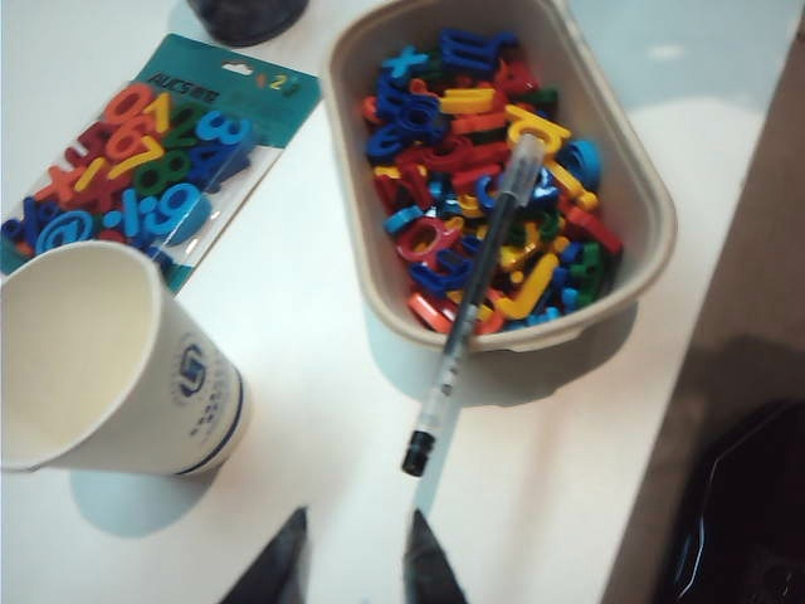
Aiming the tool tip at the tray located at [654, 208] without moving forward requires 93 millimeters to the right and 11 millimeters up.
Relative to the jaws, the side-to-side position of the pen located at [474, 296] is 29 millimeters to the right.
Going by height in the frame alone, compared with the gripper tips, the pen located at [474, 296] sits higher.
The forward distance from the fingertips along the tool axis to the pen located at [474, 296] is 104 millimeters.
